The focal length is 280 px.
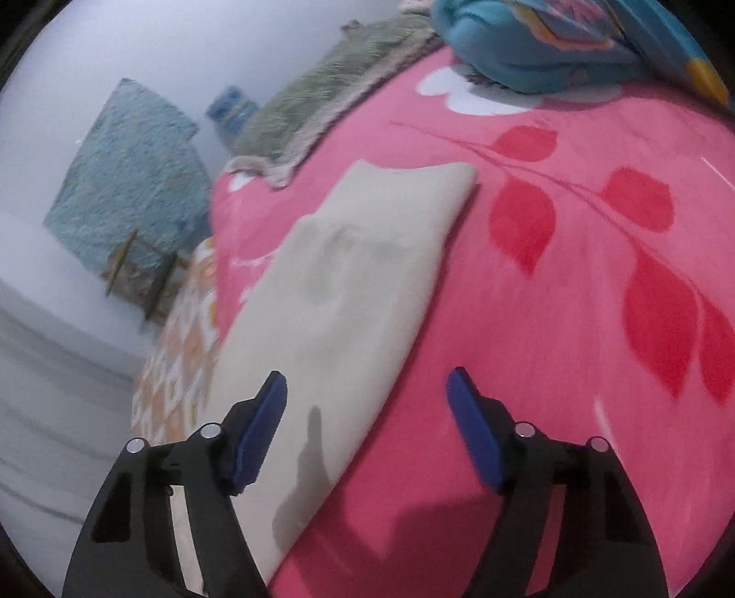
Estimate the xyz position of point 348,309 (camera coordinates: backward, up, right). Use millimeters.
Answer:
(-146, -2, -8)

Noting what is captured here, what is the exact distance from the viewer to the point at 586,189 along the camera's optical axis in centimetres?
10.0

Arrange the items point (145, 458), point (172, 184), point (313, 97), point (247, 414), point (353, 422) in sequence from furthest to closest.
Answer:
point (172, 184) > point (313, 97) > point (353, 422) > point (247, 414) > point (145, 458)

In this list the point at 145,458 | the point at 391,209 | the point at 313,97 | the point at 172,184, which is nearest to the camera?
the point at 145,458

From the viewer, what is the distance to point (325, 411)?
0.420 feet

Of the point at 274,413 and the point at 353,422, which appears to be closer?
the point at 274,413

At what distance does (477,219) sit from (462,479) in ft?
0.400

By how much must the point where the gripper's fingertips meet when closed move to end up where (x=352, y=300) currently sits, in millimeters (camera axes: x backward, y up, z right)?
(-17, 39, -7)

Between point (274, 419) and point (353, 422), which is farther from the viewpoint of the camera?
point (353, 422)

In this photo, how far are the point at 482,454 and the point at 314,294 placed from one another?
0.414ft

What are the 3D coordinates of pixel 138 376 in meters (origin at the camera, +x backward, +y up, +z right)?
(-0.587, -0.201, -0.630)

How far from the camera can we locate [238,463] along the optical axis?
62mm

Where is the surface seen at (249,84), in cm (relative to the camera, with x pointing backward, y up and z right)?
(-122.4, 133.2, -69.5)

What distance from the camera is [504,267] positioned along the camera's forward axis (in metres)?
0.115

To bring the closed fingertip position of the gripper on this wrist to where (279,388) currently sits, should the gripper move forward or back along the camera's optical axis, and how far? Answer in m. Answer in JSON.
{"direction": "back", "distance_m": 0.029}

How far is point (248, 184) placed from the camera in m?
0.388

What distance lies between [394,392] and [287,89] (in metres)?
0.468

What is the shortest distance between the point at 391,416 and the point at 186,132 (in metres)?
2.010

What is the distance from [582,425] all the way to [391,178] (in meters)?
0.173

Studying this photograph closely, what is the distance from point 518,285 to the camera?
10.8 cm

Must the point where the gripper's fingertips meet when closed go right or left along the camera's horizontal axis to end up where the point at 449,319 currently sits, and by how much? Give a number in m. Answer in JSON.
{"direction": "right", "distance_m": 0.036}

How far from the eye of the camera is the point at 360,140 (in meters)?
0.255

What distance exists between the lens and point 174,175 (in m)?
1.426

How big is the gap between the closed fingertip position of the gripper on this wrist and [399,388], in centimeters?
1.7

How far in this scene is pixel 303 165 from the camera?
0.305 meters

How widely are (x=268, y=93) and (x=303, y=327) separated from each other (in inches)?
72.08

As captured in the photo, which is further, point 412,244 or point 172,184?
point 172,184
